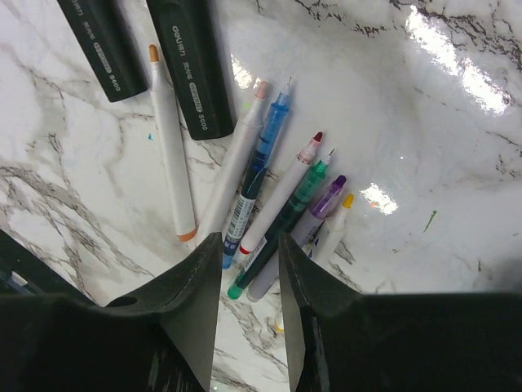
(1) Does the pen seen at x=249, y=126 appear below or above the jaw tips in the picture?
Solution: above
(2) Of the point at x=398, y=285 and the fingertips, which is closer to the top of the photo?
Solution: the fingertips
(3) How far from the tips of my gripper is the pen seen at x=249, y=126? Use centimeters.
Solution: roughly 5.4 centimetres
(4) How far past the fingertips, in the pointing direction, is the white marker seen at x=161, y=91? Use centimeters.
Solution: roughly 6.4 centimetres
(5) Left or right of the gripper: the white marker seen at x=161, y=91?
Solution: left
